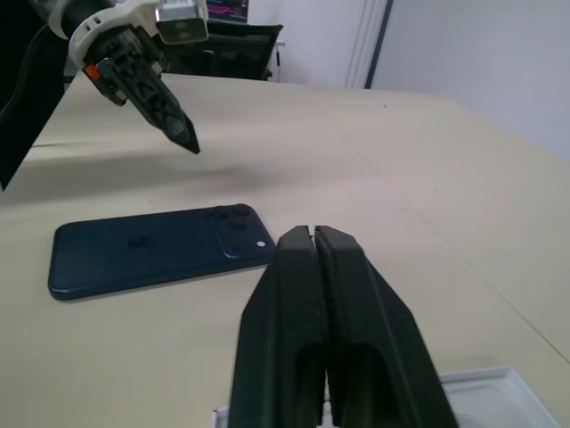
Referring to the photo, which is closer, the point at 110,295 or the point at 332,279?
the point at 332,279

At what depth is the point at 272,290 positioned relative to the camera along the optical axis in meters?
0.07

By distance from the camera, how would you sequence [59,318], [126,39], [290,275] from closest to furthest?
[290,275]
[59,318]
[126,39]

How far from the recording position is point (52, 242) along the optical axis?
26.3 centimetres

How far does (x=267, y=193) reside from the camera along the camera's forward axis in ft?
1.14

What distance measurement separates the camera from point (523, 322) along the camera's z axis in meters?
0.24

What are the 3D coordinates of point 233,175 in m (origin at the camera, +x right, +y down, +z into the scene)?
(-0.049, -0.040, 0.368)

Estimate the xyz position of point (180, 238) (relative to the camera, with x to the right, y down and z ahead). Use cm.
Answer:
(-7.6, 1.9, 26.8)

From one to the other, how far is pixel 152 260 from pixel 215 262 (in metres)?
0.04

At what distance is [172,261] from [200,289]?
0.03m

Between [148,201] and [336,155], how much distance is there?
0.24m

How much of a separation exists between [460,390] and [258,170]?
27.0 cm

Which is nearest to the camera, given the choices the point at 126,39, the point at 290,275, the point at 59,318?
the point at 290,275

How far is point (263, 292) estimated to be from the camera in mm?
68

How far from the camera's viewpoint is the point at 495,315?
243mm

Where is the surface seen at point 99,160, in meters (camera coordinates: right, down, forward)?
(-0.192, -0.057, 0.370)

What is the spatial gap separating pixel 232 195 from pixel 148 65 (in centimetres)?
13.1

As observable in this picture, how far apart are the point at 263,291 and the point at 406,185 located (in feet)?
1.17

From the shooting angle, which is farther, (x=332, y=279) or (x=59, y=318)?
(x=59, y=318)

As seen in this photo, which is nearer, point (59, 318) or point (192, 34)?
point (59, 318)

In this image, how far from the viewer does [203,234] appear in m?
0.28

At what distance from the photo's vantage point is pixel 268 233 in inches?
11.22

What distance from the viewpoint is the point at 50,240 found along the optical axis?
0.873ft
